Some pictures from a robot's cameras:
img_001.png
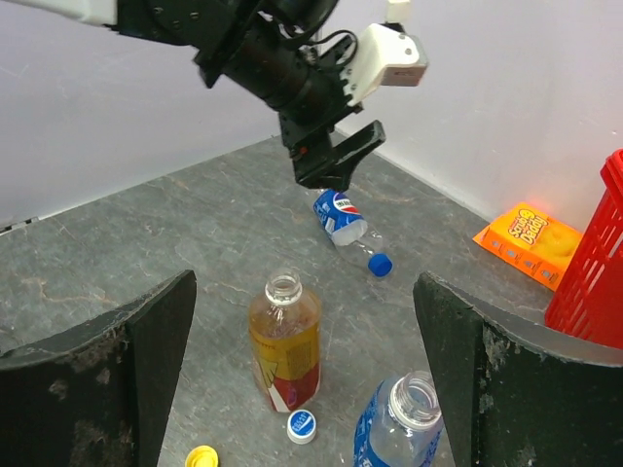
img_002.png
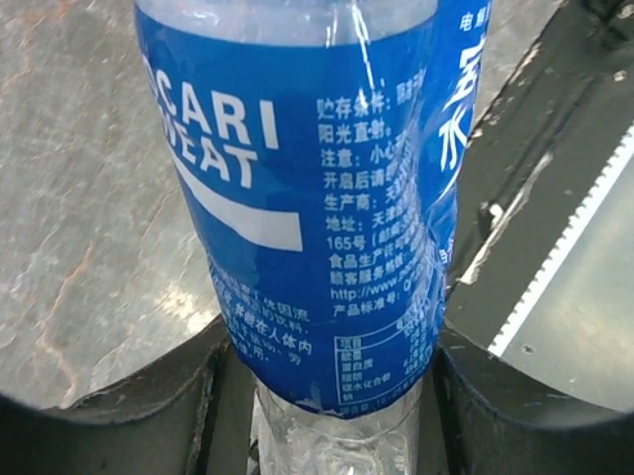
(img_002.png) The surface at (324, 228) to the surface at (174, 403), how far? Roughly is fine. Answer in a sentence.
A straight line from the surface at (324, 228) to the surface at (174, 403) would be 3 cm long.

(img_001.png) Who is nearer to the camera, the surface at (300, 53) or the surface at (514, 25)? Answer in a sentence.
Of the surface at (300, 53) and the surface at (514, 25), the camera is closer to the surface at (300, 53).

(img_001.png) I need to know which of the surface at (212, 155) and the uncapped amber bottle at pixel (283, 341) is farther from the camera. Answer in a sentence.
Of the surface at (212, 155) and the uncapped amber bottle at pixel (283, 341), the one with the larger depth is the surface at (212, 155).

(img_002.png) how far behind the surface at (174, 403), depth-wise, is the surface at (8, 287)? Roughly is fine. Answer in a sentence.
The distance from the camera to the surface at (8, 287) exceeds that to the surface at (174, 403) by 29 cm.

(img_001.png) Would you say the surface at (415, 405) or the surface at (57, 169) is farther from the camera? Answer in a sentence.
Checking the surface at (415, 405) against the surface at (57, 169), the farther from the camera turns out to be the surface at (57, 169).

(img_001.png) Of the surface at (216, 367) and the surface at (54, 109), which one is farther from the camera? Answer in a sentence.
Between the surface at (54, 109) and the surface at (216, 367), the greater distance from the camera belongs to the surface at (54, 109).

